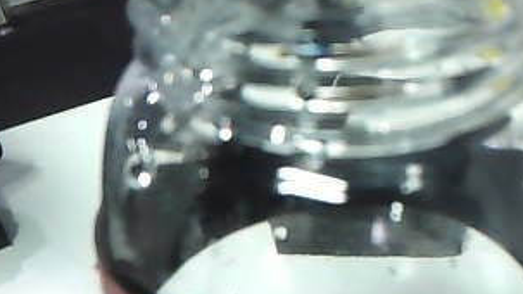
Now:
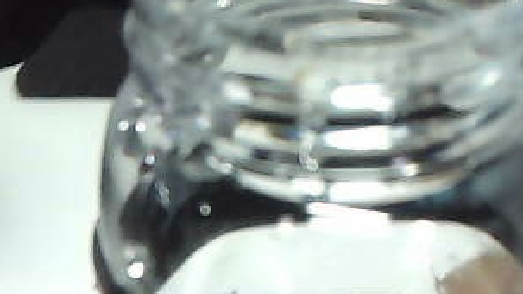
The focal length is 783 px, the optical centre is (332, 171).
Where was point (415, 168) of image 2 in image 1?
moved
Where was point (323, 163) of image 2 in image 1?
moved
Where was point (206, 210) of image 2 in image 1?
moved
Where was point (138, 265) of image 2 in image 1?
moved
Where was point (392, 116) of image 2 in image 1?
moved
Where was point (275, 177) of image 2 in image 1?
moved
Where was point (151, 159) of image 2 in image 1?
moved
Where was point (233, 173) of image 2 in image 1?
moved
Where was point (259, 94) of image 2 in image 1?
moved
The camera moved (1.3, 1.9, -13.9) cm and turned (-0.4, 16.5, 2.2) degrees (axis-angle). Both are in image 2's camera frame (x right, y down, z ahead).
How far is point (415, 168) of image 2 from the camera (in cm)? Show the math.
Match in image 1: it moved, so can't triangulate
Depth ≈ 7.3 cm
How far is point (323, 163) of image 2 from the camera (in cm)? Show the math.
Match in image 1: it moved, so can't triangulate
Depth ≈ 7.3 cm
